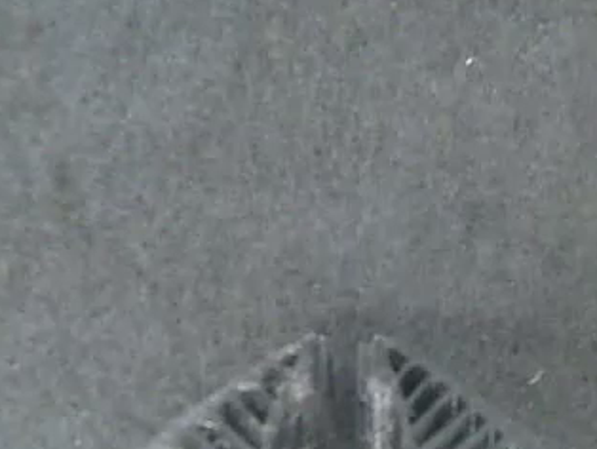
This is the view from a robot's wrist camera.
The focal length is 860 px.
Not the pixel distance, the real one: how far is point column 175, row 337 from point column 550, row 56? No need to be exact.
3 in

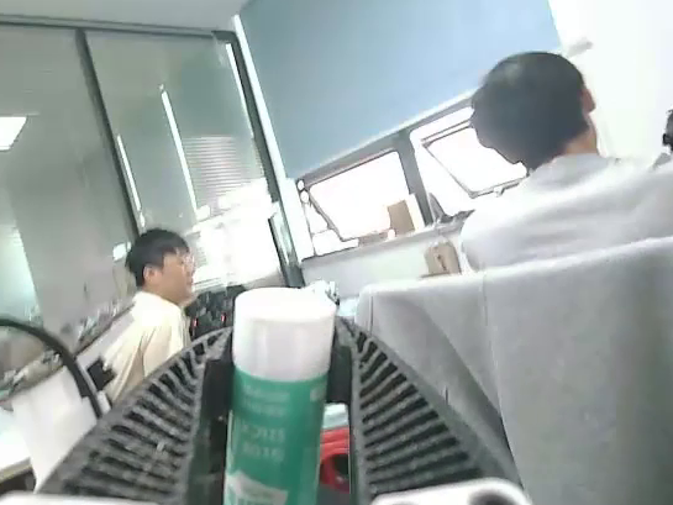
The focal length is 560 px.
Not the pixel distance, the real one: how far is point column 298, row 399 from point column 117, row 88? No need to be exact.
120 in

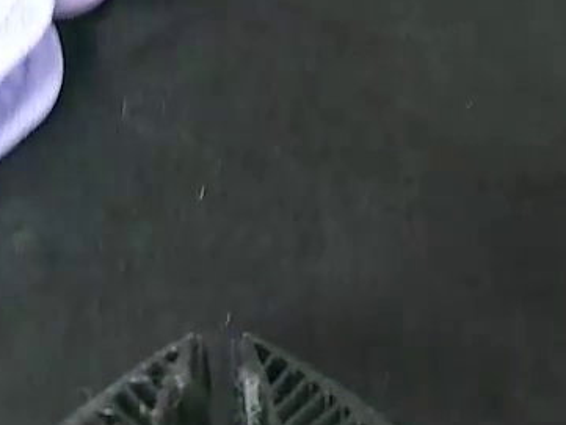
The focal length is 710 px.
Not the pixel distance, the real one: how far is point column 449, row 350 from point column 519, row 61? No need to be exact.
3 in

